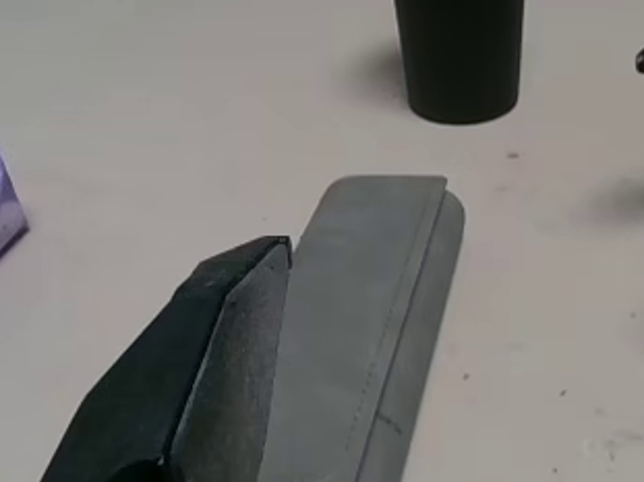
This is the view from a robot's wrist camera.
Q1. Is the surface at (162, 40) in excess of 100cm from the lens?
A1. no

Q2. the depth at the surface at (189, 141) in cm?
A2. 42.9

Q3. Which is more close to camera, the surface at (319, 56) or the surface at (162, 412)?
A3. surface at (162, 412)

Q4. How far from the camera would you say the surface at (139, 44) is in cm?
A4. 54.8

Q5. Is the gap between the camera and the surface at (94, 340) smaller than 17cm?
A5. no

